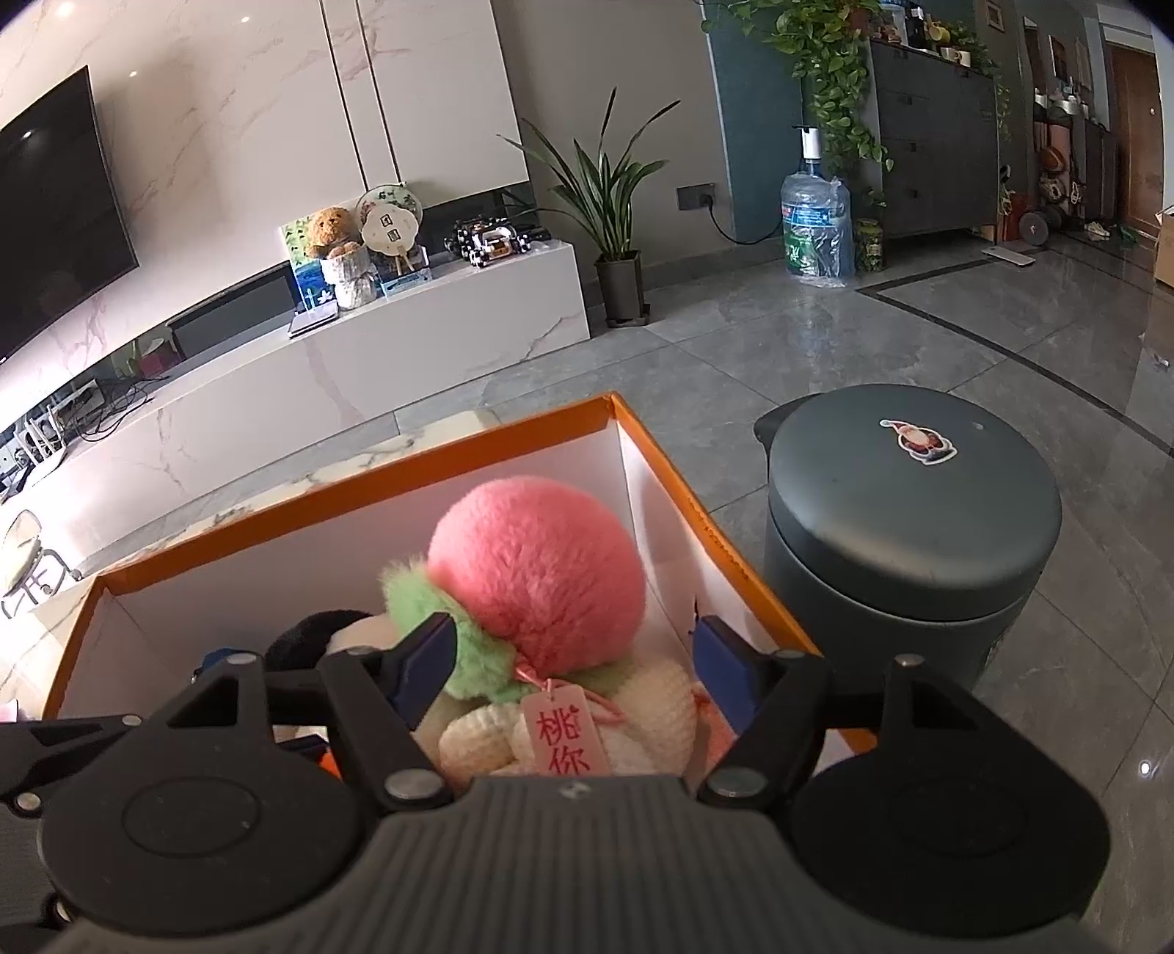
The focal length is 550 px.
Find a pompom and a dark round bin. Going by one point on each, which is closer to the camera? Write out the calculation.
Pompom: at (532, 555), depth ≈ 16.9 cm
Dark round bin: at (915, 518), depth ≈ 30.0 cm
Depths: 16.9 < 30.0
Closer: pompom
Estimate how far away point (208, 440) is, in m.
1.269
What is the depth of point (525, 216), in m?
1.556
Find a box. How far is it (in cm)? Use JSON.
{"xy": [242, 581], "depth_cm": 23.0}
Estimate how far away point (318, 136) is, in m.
1.185
